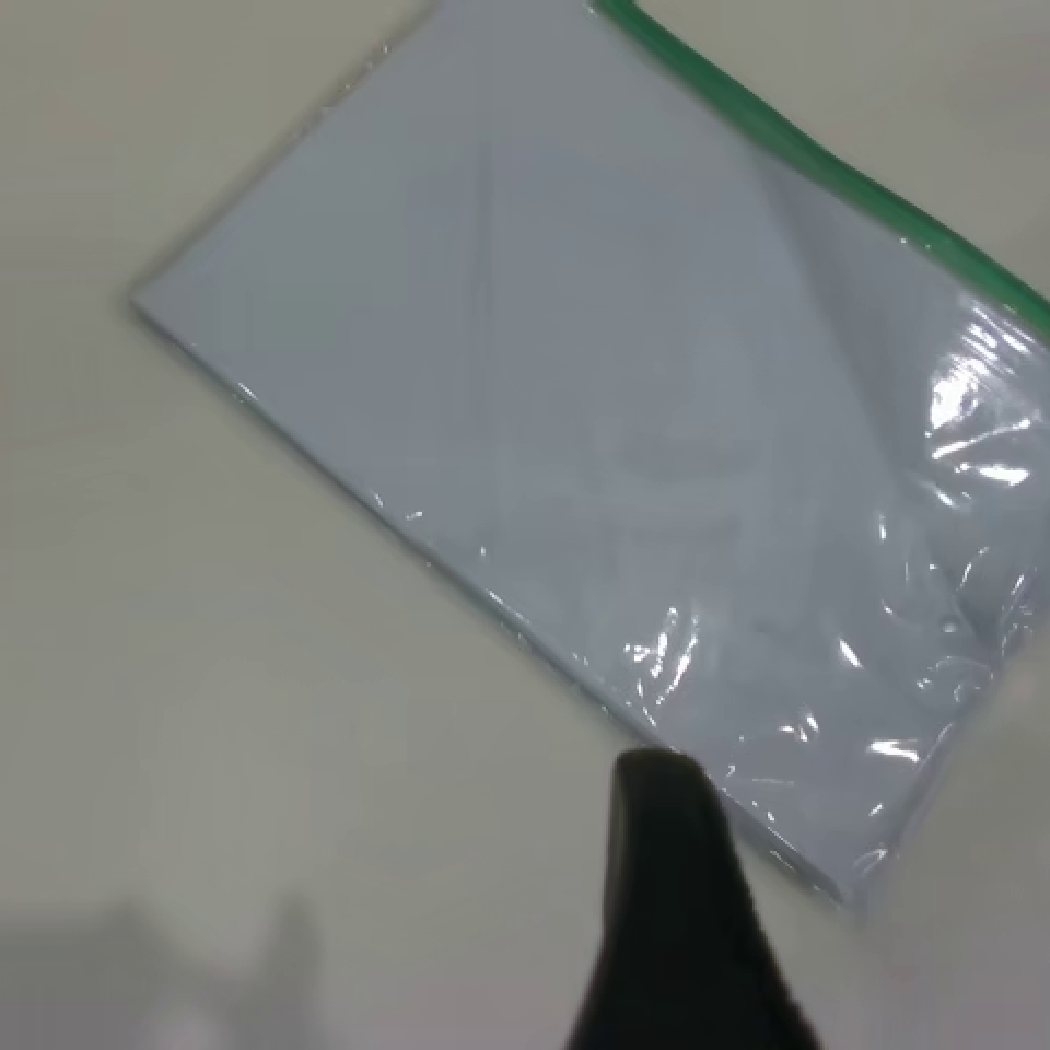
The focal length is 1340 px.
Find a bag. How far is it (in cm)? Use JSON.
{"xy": [626, 370], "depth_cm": 48.2}
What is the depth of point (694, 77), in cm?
51.4
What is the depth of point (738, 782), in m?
0.444
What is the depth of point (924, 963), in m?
0.430
